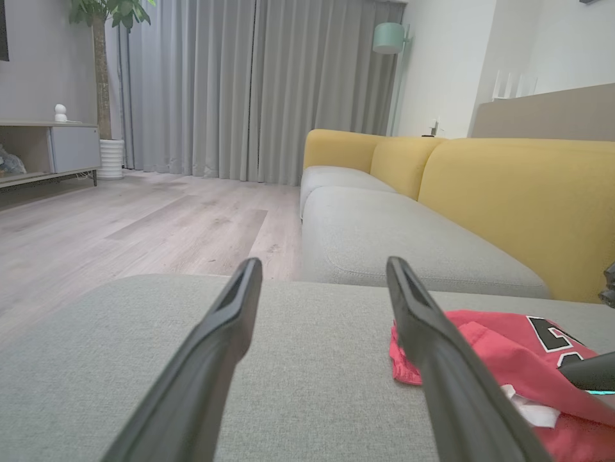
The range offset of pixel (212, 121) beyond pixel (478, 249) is 2731 millimetres.
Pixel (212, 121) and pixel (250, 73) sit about 652 millimetres from each other.
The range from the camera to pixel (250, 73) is 3418 millimetres.
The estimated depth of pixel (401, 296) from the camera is 90 millimetres.
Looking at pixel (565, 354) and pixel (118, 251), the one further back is pixel (118, 251).
